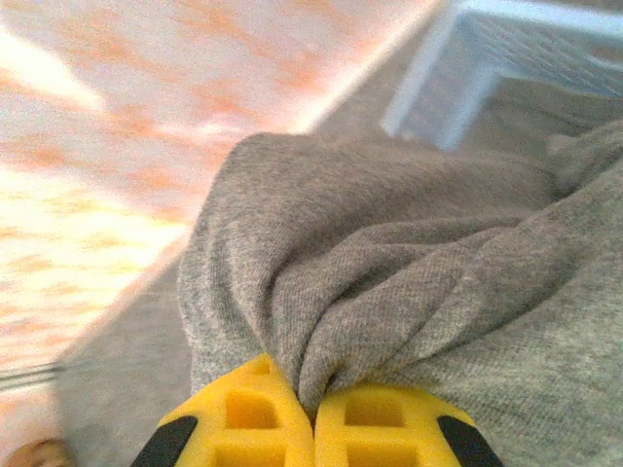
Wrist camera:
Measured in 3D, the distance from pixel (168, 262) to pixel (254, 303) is 0.56 m.
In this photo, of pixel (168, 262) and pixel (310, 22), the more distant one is pixel (168, 262).
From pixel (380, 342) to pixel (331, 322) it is 0.01 m.
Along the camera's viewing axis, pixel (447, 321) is 0.07 m out.
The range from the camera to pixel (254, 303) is 0.08 m.
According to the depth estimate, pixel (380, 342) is 0.07 m from the camera.
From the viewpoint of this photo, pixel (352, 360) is 0.07 m away.
